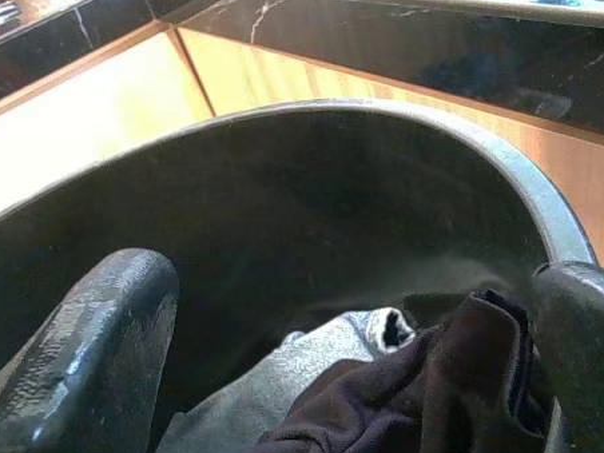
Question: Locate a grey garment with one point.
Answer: 278,372

